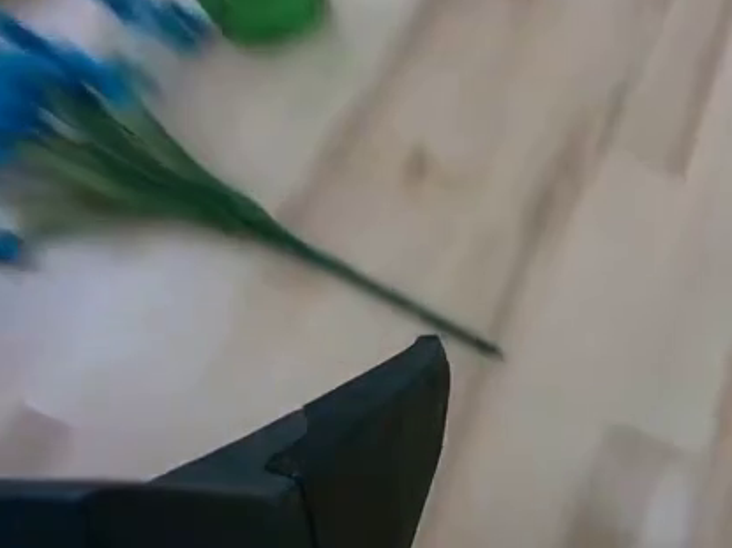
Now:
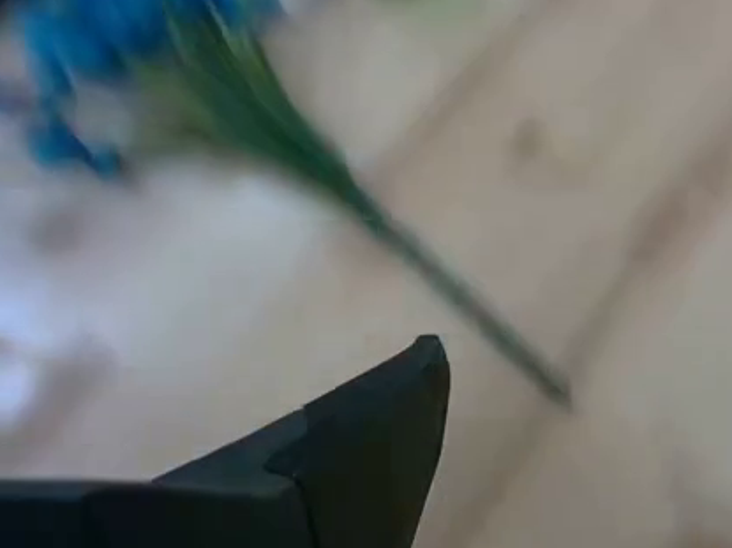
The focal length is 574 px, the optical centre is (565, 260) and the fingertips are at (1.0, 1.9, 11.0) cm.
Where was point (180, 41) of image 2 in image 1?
[66, 120]
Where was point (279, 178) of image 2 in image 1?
[195, 231]
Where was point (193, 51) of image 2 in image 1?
[81, 128]
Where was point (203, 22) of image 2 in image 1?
[84, 99]
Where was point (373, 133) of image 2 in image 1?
[277, 177]
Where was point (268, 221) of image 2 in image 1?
[194, 270]
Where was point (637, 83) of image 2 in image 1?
[496, 107]
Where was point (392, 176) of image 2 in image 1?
[303, 213]
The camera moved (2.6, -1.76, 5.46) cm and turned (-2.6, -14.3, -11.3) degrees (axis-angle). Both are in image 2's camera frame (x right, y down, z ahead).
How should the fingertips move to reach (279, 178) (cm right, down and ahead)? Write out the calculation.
In image 1: (195, 231)
Lens distortion: small
Corrected for the turn = (195, 231) rotated by (2.6, 14.3, 11.3) degrees = (384, 158)
Parallax in x = 384 − 279 = 105 px
Pixels from centre = 384 − 565 = -181 px
Depth = (focal length × move right − pixels from centre × move ahead) / parallax = (574 × 2.6 − (-181) × 5.46) / 105 = (1492.4 − (-988.26)) / 105 = 2480.66 / 105 = 23.6 cm
Right of the camera = (x − centre x) × depth / focal length = (279 − 565) × 23.6 / 574 = -11.8 cm
Down from the camera = (y − centre y) × depth / focal length = (178 − 260) × 23.6 / 574 = -3.4 cm
From the fingertips = (right, down, depth) − fingertips = (-11.8, -3.4, 23.6) − (1.0, 1.9, 11.0) = (-12.8, -5.3, 12.6) cm
Would closing now pinch that exact spot? no
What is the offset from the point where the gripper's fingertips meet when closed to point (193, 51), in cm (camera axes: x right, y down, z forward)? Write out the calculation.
In image 1: (81, 128)
Lens distortion: small
Corrected for the turn = (81, 128) rotated by (2.6, 14.3, 11.3) degrees = (313, 54)
Parallax in x = 313 − 193 = 120 px
Pixels from centre = 313 − 565 = -252 px
Depth = (focal length × move right − pixels from centre × move ahead) / parallax = (574 × 2.6 − (-252) × 5.46) / 120 = (1492.4 − (-1375.92)) / 120 = 2868.32 / 120 = 23.9 cm
Right of the camera ≈ -15.8 cm
Down from the camera ≈ -8.8 cm
From the fingertips = (right, down, depth) − fingertips = (-15.8, -8.8, 23.9) − (1.0, 1.9, 11.0) = (-16.8, -10.7, 12.9) cm
Would closing now pinch that exact spot? no
